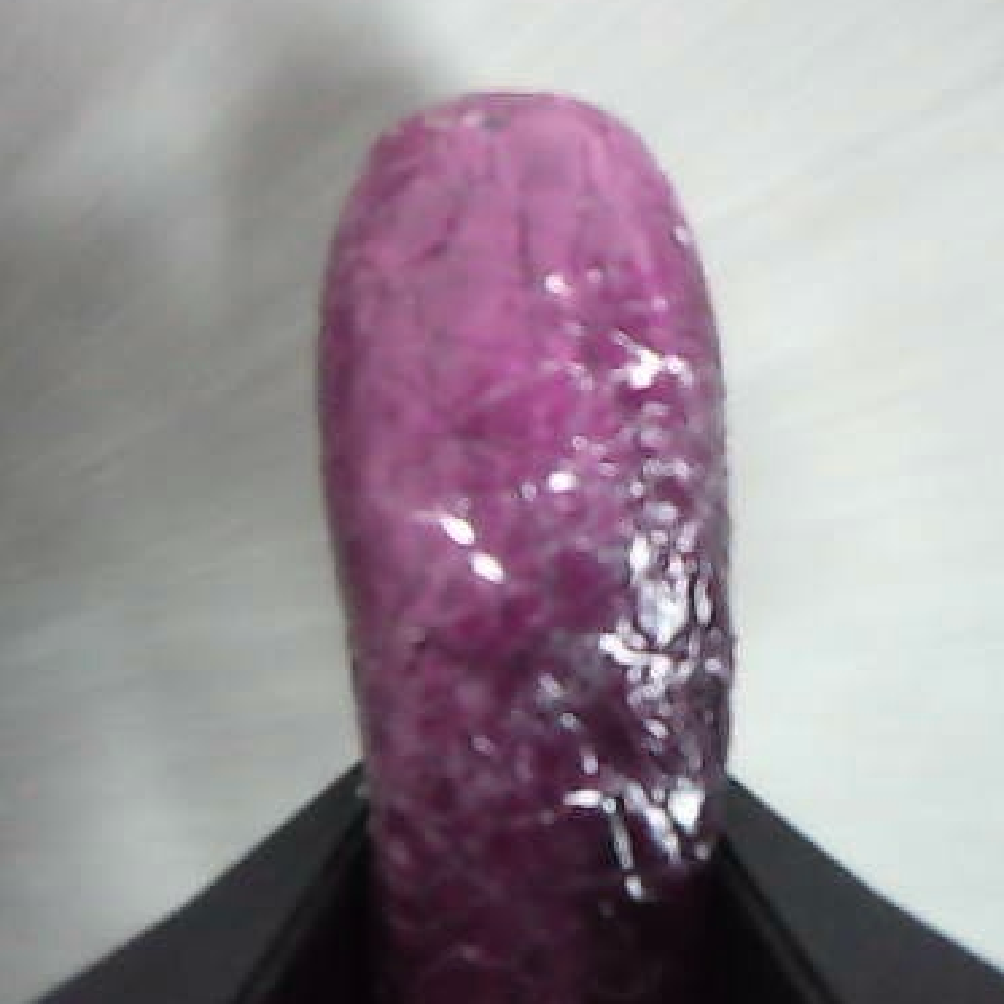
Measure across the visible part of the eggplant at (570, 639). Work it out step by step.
Actual size ≈ 3.0 cm
Edge pixels: (352, 649), (731, 633)
Size in the image = √((731 − 352)² + (649 − 633)²) = 379 px
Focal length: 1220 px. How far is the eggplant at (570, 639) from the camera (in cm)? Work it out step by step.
Depth = focal length × actual size / size in the image = 1220 × 3.0 / 379 = 9.7 cm
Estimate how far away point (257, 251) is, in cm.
17.8
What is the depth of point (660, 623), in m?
0.092
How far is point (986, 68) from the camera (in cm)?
20.0
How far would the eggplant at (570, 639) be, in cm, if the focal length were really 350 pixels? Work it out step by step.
Depth = focal length × actual size / size in the image = 350 × 3.0 / 379 = 2.8 cm
